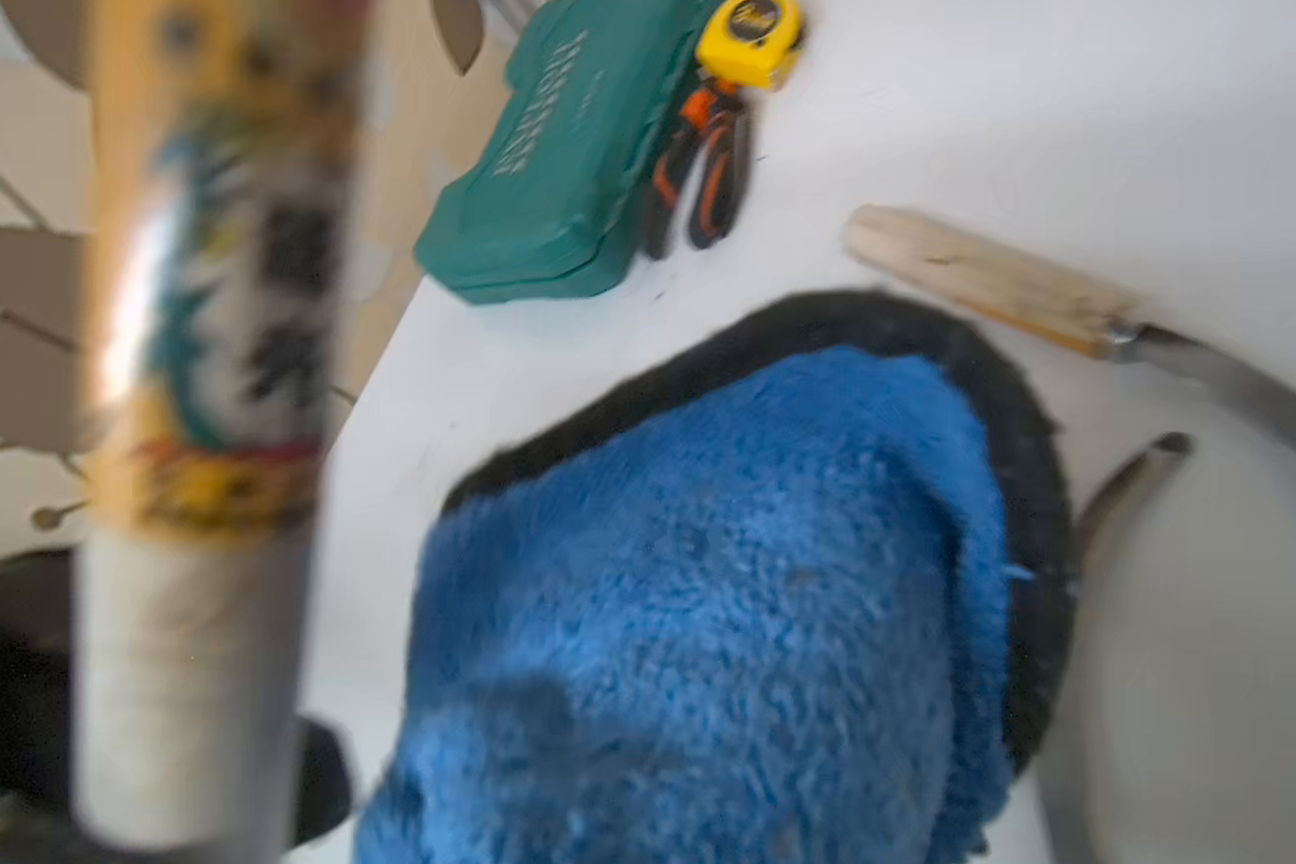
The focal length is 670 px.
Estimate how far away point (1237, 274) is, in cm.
23.5
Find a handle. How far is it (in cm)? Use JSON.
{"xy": [978, 274], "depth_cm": 27.2}
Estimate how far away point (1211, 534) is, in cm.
20.9
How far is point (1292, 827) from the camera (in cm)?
17.4
